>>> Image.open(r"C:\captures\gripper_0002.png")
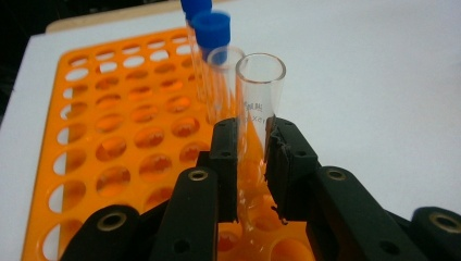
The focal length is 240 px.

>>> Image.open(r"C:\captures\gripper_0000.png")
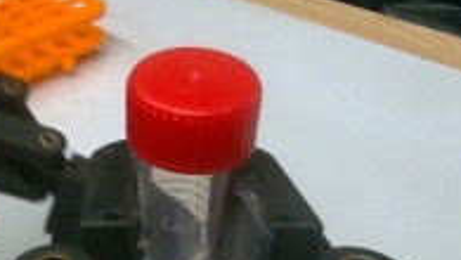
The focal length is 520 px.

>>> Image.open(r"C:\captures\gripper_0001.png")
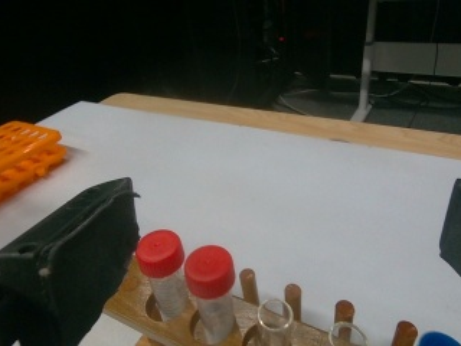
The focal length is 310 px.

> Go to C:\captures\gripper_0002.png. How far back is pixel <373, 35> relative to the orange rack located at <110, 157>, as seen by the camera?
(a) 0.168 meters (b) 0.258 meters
(a) 0.168 meters
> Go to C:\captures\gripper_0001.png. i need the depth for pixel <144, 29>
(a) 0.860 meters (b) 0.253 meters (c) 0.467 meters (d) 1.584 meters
(d) 1.584 meters
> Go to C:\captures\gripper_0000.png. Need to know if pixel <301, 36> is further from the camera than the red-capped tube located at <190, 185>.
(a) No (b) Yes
(b) Yes
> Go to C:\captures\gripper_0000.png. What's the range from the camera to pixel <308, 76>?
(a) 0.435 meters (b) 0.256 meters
(a) 0.435 meters
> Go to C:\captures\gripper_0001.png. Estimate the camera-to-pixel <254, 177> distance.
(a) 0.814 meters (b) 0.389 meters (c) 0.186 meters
(b) 0.389 meters
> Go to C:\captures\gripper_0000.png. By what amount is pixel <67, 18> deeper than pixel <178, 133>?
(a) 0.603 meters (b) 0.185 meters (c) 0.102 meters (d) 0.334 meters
(d) 0.334 meters
